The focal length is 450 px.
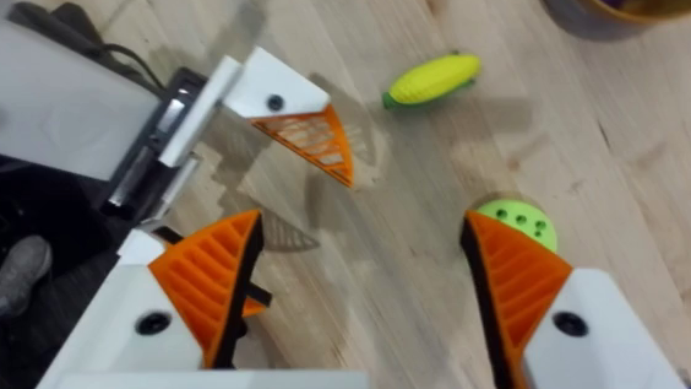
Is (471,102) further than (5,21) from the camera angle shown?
Yes

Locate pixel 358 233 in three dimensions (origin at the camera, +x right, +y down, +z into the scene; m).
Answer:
(0.013, 0.041, 0.462)

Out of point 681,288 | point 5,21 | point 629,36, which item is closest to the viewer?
point 5,21

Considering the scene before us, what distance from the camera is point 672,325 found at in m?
0.453

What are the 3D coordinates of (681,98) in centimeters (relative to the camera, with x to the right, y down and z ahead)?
(30.4, -8.7, 40.2)

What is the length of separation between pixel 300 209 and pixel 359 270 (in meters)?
0.090

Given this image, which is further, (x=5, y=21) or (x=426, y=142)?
(x=426, y=142)

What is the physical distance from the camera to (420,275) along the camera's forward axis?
0.466 m

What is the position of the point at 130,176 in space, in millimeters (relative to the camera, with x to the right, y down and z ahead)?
(-124, -11, 259)

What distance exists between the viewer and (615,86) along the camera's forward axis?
0.405 metres

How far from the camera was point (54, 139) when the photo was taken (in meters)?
0.214

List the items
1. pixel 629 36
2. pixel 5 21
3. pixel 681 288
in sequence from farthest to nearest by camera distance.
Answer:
pixel 681 288
pixel 629 36
pixel 5 21

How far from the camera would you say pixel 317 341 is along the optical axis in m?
0.496

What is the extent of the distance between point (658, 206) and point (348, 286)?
31.3 cm

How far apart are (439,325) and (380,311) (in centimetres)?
6.5

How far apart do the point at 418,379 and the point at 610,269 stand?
0.760 feet

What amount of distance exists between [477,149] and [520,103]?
0.056 m

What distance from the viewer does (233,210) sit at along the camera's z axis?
1.542ft

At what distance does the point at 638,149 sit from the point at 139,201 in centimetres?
42.7

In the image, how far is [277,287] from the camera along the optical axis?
1.593 feet

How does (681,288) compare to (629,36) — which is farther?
(681,288)

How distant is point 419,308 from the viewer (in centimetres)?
47.5

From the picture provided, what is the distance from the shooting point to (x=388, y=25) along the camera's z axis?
1.352 ft
